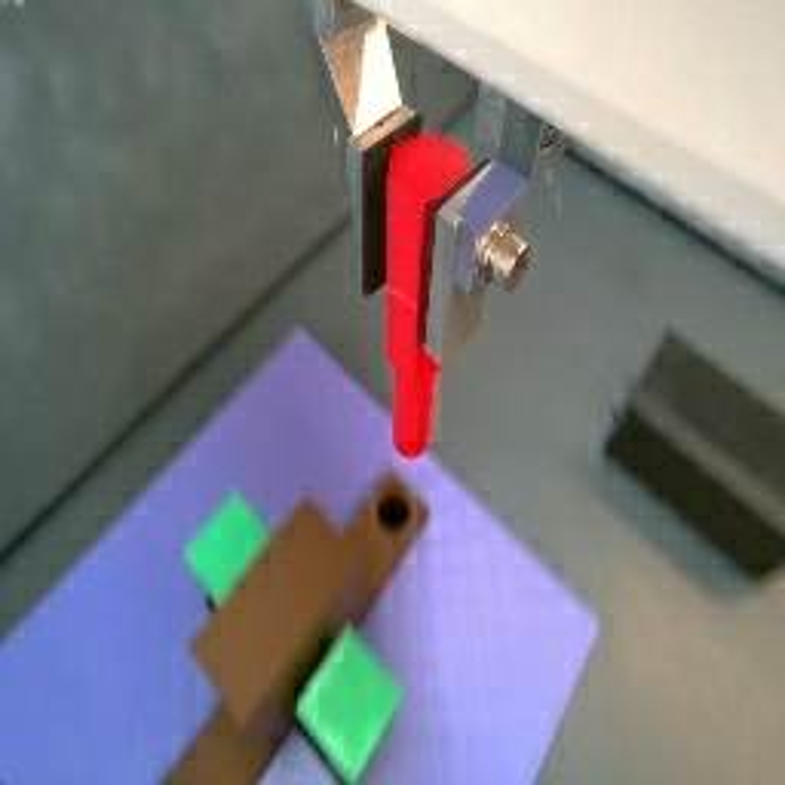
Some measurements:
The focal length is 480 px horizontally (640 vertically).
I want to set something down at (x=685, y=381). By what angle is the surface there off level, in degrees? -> 50
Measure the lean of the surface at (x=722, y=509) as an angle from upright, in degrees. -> 0
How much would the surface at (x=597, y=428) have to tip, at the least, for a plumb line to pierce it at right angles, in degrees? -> 0
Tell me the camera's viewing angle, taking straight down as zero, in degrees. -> 34
